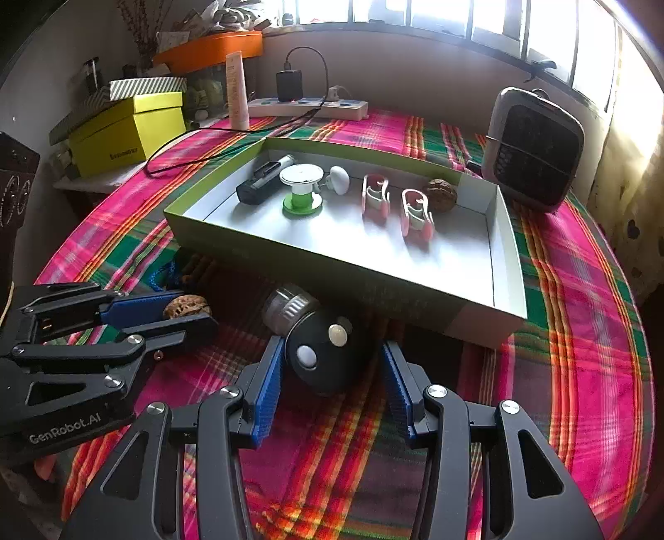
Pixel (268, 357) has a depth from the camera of 9.9 cm.
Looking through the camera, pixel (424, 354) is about 13.0 cm away.
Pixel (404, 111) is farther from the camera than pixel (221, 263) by 32.0 cm.
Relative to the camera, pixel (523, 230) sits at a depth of 20.3 cm.
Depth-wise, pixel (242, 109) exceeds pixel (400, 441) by 23.5 cm.
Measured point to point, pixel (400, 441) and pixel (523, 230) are 23.1 cm apart.
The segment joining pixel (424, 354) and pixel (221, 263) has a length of 14.6 cm.
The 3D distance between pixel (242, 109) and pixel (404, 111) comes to 37.4 cm.
